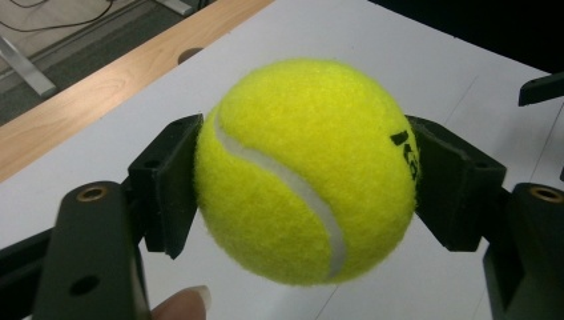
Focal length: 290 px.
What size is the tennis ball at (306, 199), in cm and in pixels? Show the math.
Actual size ≈ 6.8 cm
Opposite edges: (306, 59), (306, 284)
Size in pixels = 284 − 59 = 225 px
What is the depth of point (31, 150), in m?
0.32
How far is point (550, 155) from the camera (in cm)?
29.9
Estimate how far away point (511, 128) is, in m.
0.32
